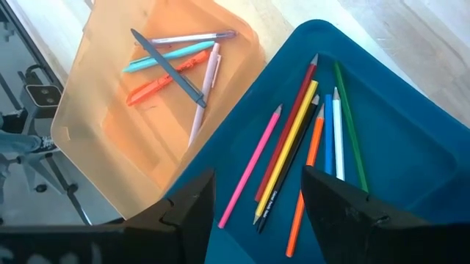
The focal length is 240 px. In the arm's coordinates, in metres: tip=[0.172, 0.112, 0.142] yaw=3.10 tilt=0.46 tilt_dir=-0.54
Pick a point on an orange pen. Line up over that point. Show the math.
Orange pen: at (144, 91)
Going straight down, the gripper lands at: (303, 132)
Error right in the image ≈ -0.212 m
Error up in the image ≈ 0.043 m
Image right, in the arm's axes = (cos(yaw), sin(yaw)) = (cos(3.10), sin(3.10)) = (-0.999, 0.042)
Image up, in the arm's axes = (-sin(yaw), cos(yaw)) = (-0.042, -0.999)
Move = error right * image right + error up * image up = -0.212 * (-0.999, 0.042) + 0.043 * (-0.042, -0.999) = (0.210, -0.052) m
New position = tip + move = (0.172, 0.112) + (0.210, -0.052) = (0.382, 0.060) m
Distance to move = sqrt(0.210^2 + (-0.052)^2) = 0.216 m
Lined up to begin with (within 0.02 m)? 0.216 >= 0.02, so no
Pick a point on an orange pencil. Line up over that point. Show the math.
Orange pencil: at (320, 117)
Going straight down, the gripper lands at: (303, 132)
Error right in the image ≈ 0.015 m
Error up in the image ≈ 0.016 m
Image right, in the arm's axes = (cos(yaw), sin(yaw)) = (cos(3.10), sin(3.10)) = (-0.999, 0.042)
Image up, in the arm's axes = (-sin(yaw), cos(yaw)) = (-0.042, -0.999)
Move = error right * image right + error up * image up = 0.015 * (-0.999, 0.042) + 0.016 * (-0.042, -0.999) = (-0.016, -0.015) m
New position = tip + move = (0.172, 0.112) + (-0.016, -0.015) = (0.156, 0.097) m
Distance to move = sqrt((-0.016)^2 + (-0.015)^2) = 0.022 m
Lined up to begin with (within 0.02 m)? 0.022 >= 0.02, so no
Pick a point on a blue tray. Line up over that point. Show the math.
Blue tray: at (413, 139)
Going straight down, the gripper lands at: (303, 132)
Error right in the image ≈ 0.097 m
Error up in the image ≈ -0.002 m
Image right, in the arm's axes = (cos(yaw), sin(yaw)) = (cos(3.10), sin(3.10)) = (-0.999, 0.042)
Image up, in the arm's axes = (-sin(yaw), cos(yaw)) = (-0.042, -0.999)
Move = error right * image right + error up * image up = 0.097 * (-0.999, 0.042) + (-0.002) * (-0.042, -0.999) = (-0.097, 0.006) m
New position = tip + move = (0.172, 0.112) + (-0.097, 0.006) = (0.075, 0.118) m
Distance to move = sqrt((-0.097)^2 + 0.006^2) = 0.097 m
Lined up to begin with (within 0.02 m)? 0.097 >= 0.02, so no
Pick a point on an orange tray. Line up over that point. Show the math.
Orange tray: at (123, 141)
Going straight down, the gripper lands at: (303, 132)
Error right in the image ≈ -0.262 m
Error up in the image ≈ -0.031 m
Image right, in the arm's axes = (cos(yaw), sin(yaw)) = (cos(3.10), sin(3.10)) = (-0.999, 0.042)
Image up, in the arm's axes = (-sin(yaw), cos(yaw)) = (-0.042, -0.999)
Move = error right * image right + error up * image up = -0.262 * (-0.999, 0.042) + (-0.031) * (-0.042, -0.999) = (0.263, 0.020) m
New position = tip + move = (0.172, 0.112) + (0.263, 0.020) = (0.435, 0.132) m
Distance to move = sqrt(0.263^2 + 0.020^2) = 0.264 m
Lined up to begin with (within 0.02 m)? 0.264 >= 0.02, so no
